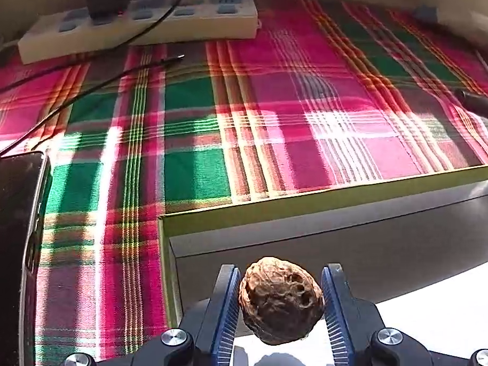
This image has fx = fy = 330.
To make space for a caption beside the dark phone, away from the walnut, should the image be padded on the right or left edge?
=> left
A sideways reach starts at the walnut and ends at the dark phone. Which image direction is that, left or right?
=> left
